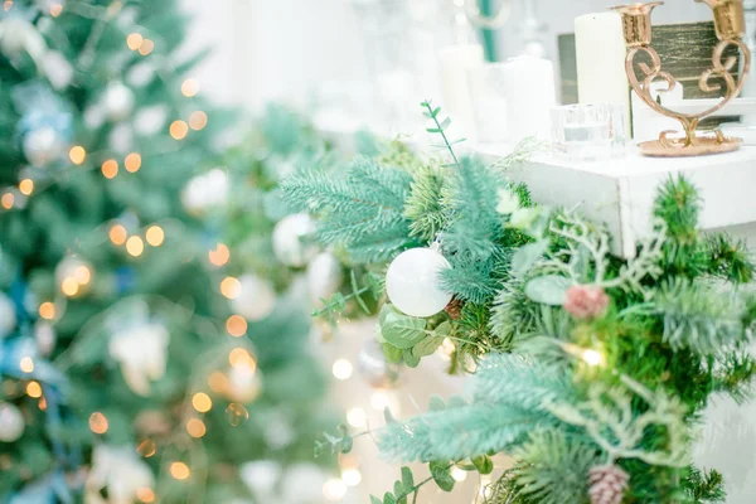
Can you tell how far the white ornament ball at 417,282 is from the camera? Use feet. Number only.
2.9
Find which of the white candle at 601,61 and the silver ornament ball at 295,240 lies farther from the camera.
silver ornament ball
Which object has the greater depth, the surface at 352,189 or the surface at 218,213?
surface at 218,213
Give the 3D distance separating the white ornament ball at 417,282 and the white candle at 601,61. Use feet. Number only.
1.0
